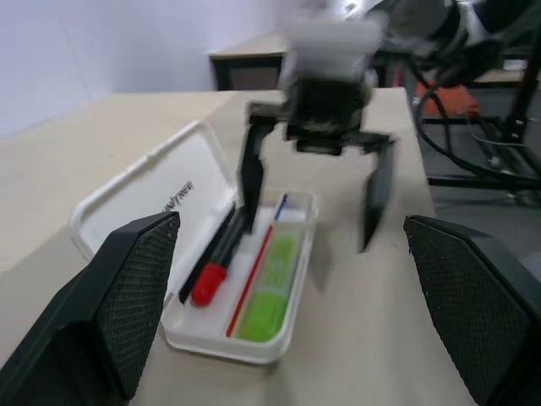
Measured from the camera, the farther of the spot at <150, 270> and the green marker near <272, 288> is the green marker near <272, 288>.
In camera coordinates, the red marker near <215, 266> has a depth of 23.7cm.
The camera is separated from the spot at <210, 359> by 19.2cm.
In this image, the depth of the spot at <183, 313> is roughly 21.8cm.
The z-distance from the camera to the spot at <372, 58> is 17.6cm.
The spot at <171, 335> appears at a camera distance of 20.2cm.
